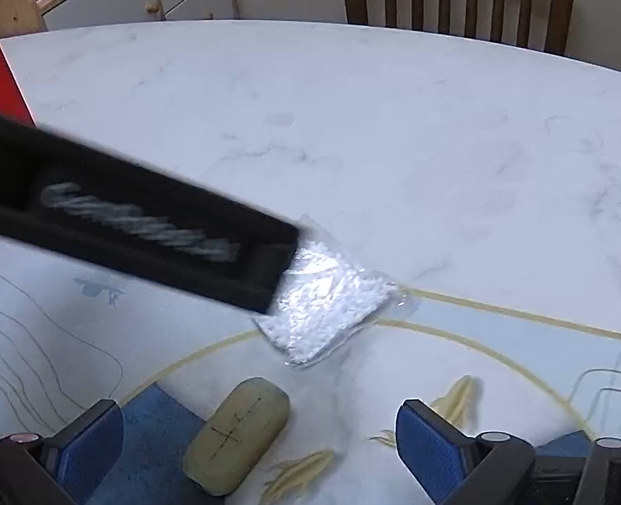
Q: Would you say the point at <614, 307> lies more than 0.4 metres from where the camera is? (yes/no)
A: No
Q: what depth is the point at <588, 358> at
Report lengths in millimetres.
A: 217 millimetres
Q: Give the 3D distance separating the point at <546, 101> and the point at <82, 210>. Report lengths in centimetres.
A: 37.4 centimetres
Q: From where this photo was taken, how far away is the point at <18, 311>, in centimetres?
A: 26.4 centimetres
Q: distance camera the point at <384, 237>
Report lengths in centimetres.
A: 27.9 centimetres
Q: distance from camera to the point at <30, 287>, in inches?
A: 10.9 inches
